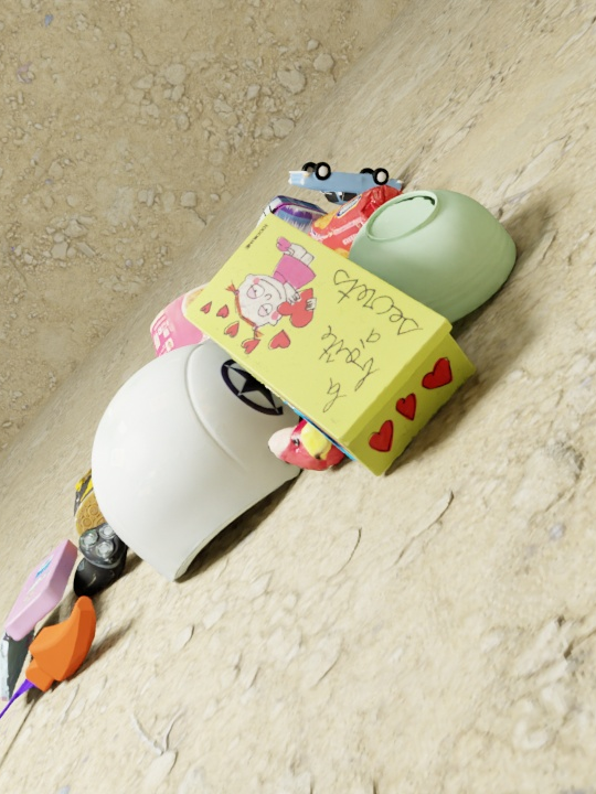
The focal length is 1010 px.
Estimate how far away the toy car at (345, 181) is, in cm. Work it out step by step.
Endpoints: (288, 177), (401, 189)
Actual span ≈ 15.3 cm
Span in the image = √((401 − 288)² + (189 − 177)²) = 114 px
Distance from the camera = focal length × actual span ÷ span in the image = 1010 × 15.3 ÷ 114 = 135.6 cm
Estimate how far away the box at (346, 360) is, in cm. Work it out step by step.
Endpoints: (236, 249), (433, 417)
Actual span ≈ 20.8 cm
Span in the image = √((433 − 236)² + (417 − 249)²) = 259 px
Distance from the camera = focal length × actual span ÷ span in the image = 1010 × 20.8 ÷ 259 = 81.1 cm
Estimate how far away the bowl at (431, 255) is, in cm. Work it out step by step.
Endpoints: (377, 208), (502, 285)
Actual span ≈ 12.8 cm
Span in the image = √((502 − 377)² + (285 − 208)²) = 147 px
Distance from the camera = focal length × actual span ÷ span in the image = 1010 × 12.8 ÷ 147 = 87.9 cm
